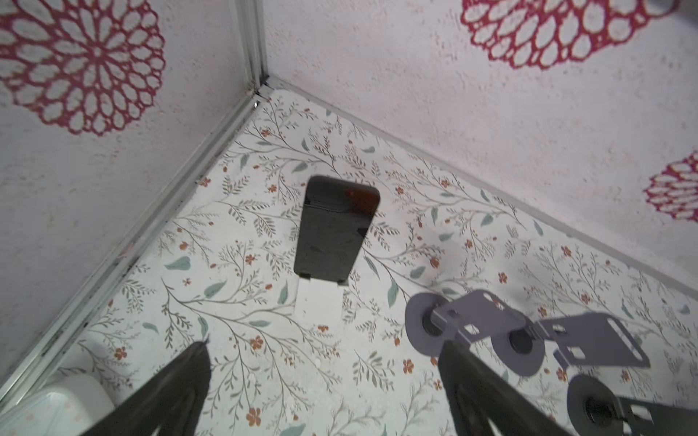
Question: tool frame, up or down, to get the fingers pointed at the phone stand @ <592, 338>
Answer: In the tool frame, pointing straight at the phone stand @ <592, 338> requires the gripper to move down.

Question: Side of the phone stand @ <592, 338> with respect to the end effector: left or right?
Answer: The side of the gripper that the phone stand @ <592, 338> is on is the right.

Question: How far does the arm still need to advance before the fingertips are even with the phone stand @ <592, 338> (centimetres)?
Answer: Moving straight along its axis, the tool tip reaches the level of the phone stand @ <592, 338> after 12.8 cm.

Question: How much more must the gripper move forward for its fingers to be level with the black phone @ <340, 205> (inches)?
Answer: Looking down the gripper's axis, the fingertips are behind the black phone @ <340, 205> by 5.9 in.

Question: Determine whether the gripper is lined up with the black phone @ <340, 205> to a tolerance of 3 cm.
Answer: Yes

